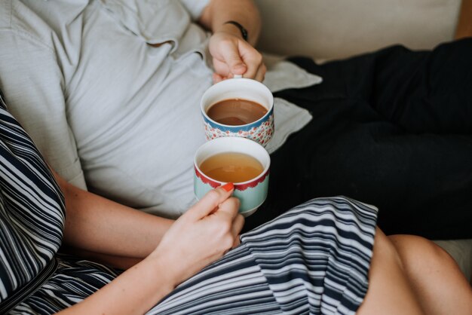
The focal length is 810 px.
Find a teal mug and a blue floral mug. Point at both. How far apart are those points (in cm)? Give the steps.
Teal mug: pixel (235, 151), depth: about 96.2 cm
Blue floral mug: pixel (240, 93), depth: about 103.5 cm
Difference in the image plane: about 7.5 cm
Depth difference = 103.5 - 96.2 = 7.3 cm
Total distance = sqrt(difference in the image plane^2 + depth difference^2) = sqrt(7.5^2 + 7.3^2) = 10.5 cm
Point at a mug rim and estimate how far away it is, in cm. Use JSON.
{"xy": [234, 139], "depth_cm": 95.3}
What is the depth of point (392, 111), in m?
1.236
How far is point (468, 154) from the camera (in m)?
1.109
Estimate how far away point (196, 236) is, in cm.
91.5
